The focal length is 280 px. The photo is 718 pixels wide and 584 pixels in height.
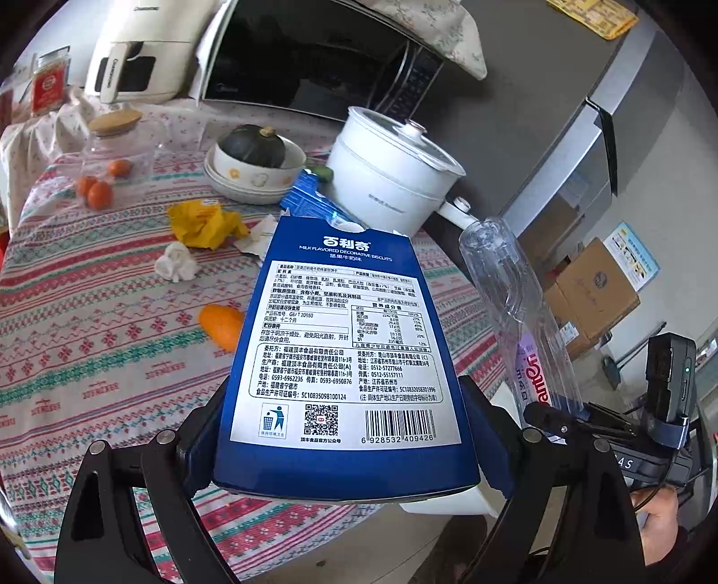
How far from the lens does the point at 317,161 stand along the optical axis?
0.535 m

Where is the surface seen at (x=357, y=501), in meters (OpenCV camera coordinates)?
(0.002, 0.062, 0.070)

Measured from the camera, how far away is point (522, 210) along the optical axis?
0.517 m

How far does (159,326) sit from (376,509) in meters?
0.274

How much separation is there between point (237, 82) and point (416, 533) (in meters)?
0.952

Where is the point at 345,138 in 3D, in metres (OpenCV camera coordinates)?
(-0.009, -0.268, 0.392)

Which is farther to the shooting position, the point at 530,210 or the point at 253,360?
the point at 530,210

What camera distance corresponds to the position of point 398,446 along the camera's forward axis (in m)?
0.084

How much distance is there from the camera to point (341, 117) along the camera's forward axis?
1.589ft

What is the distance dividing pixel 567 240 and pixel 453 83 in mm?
875

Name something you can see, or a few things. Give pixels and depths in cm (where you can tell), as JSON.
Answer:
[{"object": "dark squash", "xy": [253, 157], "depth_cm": 32.4}, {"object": "crumpled white tissue", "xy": [176, 265], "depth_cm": 23.7}, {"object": "air fryer", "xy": [135, 53]}, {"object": "patterned tablecloth", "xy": [90, 337]}, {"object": "yellow wrapper", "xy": [204, 223], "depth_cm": 29.8}, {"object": "blue packet", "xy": [309, 197], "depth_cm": 38.6}]

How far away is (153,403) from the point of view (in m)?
0.177

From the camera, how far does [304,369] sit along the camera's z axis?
98 mm

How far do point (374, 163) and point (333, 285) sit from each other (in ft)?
1.034

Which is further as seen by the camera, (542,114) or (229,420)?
(542,114)

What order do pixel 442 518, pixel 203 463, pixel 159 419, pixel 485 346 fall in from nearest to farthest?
pixel 203 463 < pixel 159 419 < pixel 485 346 < pixel 442 518

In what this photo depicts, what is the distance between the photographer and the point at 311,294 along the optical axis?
126 millimetres

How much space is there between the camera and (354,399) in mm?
94
